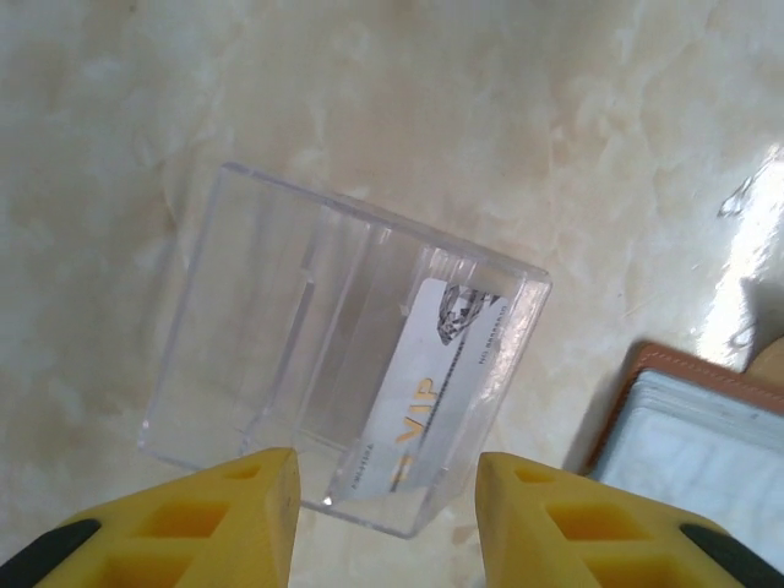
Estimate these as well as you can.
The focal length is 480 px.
Operator: The gripper tips — how far from the pale credit card at 447,346?
A. 42.4 cm
B. 91.4 cm
C. 19.7 cm
D. 9.1 cm
Robot: D. 9.1 cm
